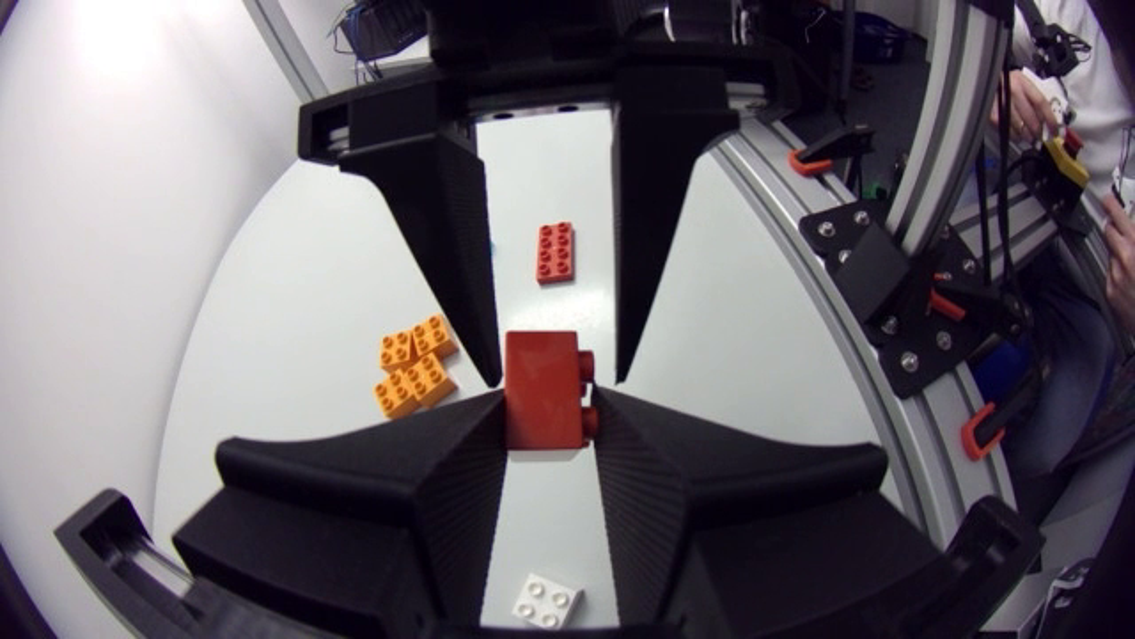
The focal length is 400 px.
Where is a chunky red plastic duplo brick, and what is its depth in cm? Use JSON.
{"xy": [541, 371], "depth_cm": 12.1}
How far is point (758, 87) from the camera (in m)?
0.101
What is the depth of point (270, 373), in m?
0.389
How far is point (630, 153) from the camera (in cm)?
9.2
